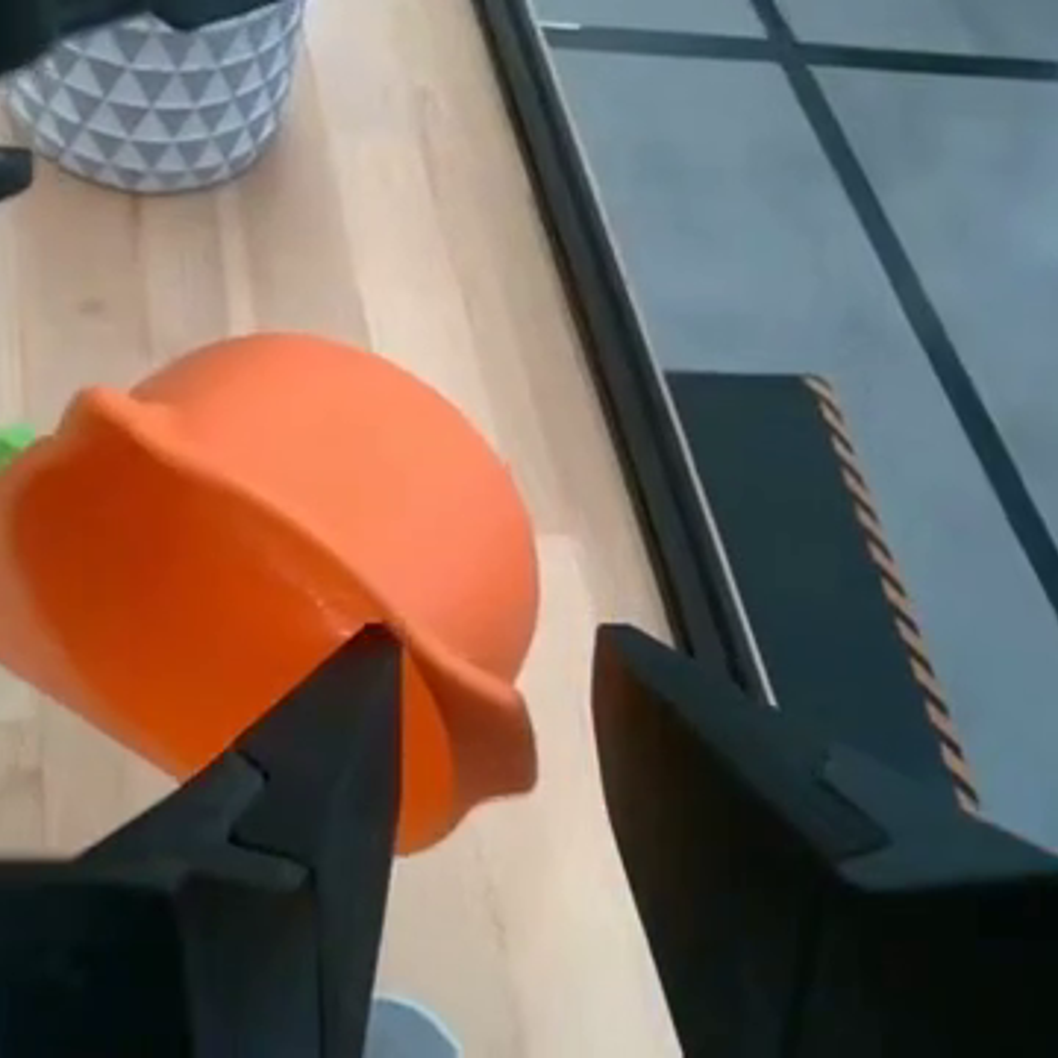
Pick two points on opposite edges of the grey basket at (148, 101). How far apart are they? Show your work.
Actual size: about 11.0 cm
Opposite edges: (20, 117), (289, 90)
Size in pixels = sqrt((289 - 20)^2 + (117 - 90)^2) = 270 px
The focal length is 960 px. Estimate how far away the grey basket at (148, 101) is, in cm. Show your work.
Distance = focal length * actual size / size in pixels = 960 * 11.0 / 270 = 39.1 cm
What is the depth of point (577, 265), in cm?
44.4
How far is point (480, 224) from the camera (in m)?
0.45
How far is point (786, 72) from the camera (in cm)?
202.5
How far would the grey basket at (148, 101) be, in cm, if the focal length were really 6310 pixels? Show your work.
Distance = focal length * actual size / size in pixels = 6310 * 11.0 / 270 = 257.1 cm
